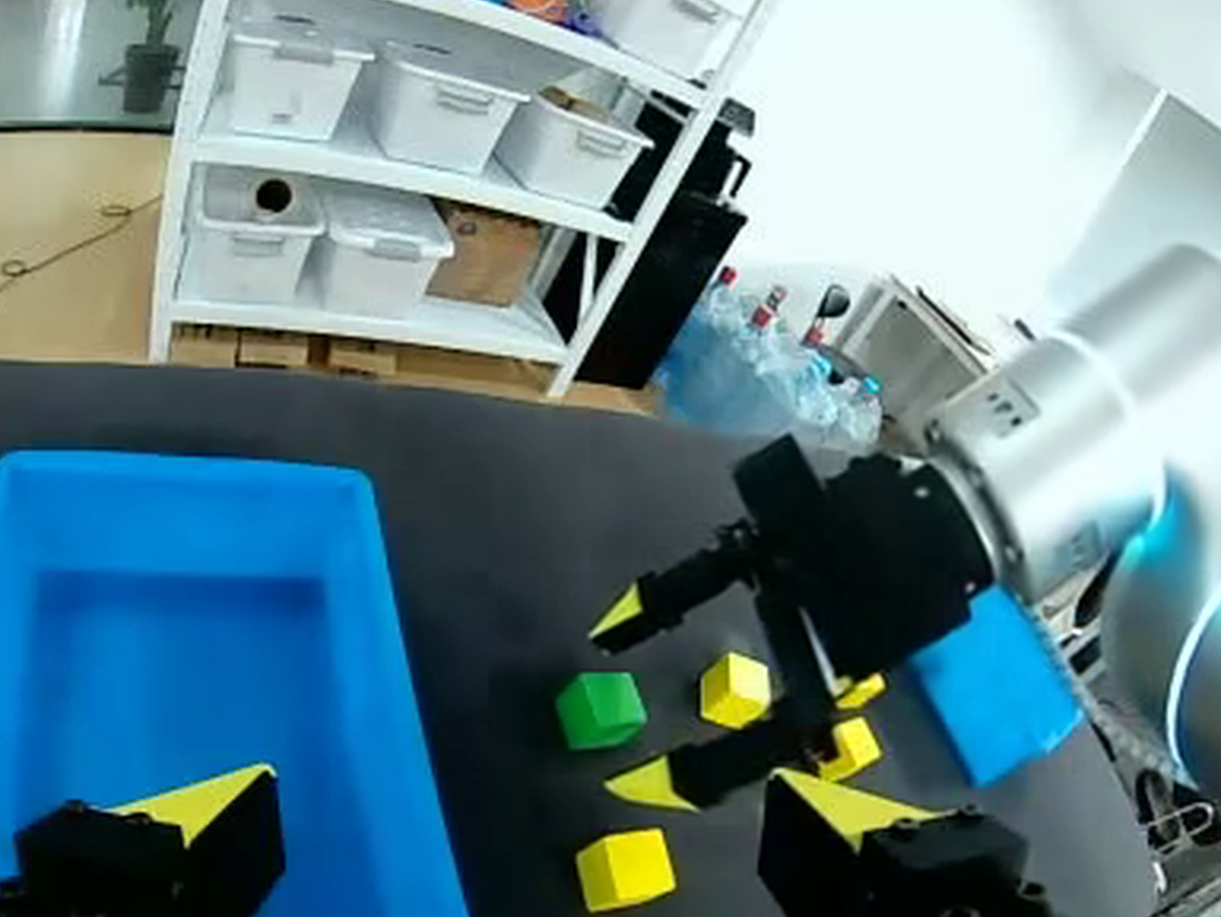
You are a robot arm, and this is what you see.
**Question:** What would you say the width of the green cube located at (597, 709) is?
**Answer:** 4 centimetres

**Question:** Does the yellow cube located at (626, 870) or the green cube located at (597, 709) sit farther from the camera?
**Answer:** The green cube

